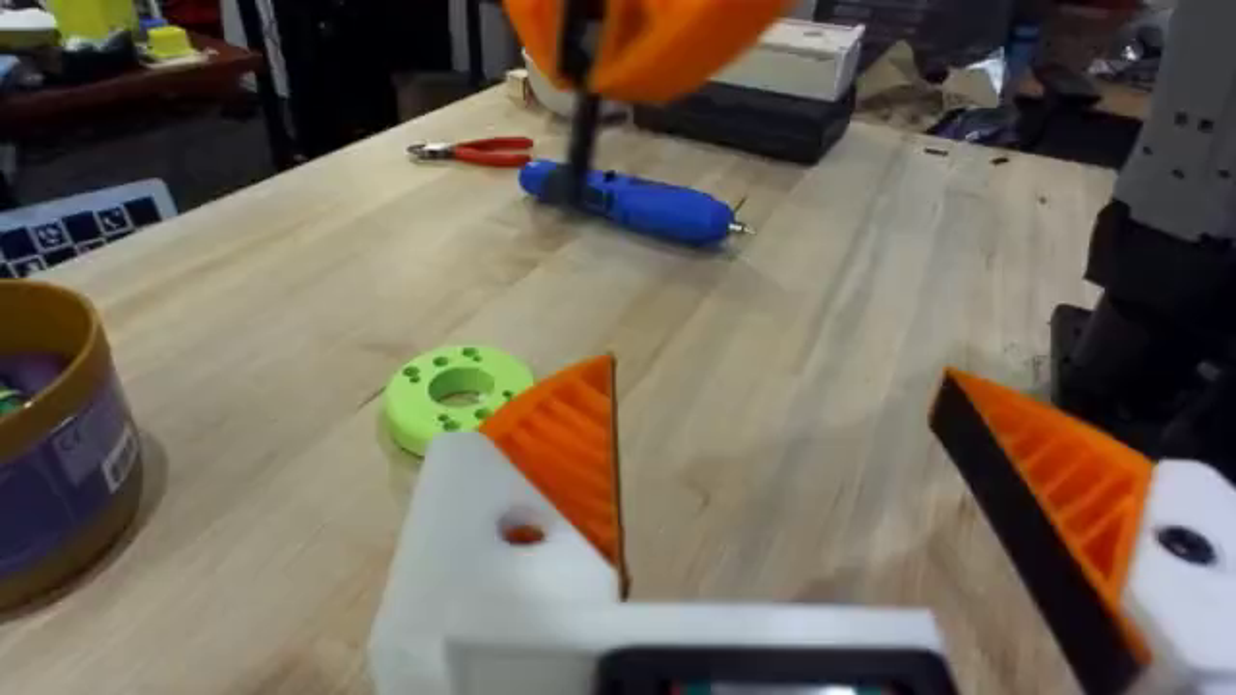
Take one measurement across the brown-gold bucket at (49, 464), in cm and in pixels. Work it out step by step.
Physical size ≈ 13.3 cm
Edge pixels: (72, 292), (72, 580)
Size in the image = 580 - 292 = 288 px
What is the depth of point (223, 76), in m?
1.399
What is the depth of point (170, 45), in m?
1.402
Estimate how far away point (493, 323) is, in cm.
50.5
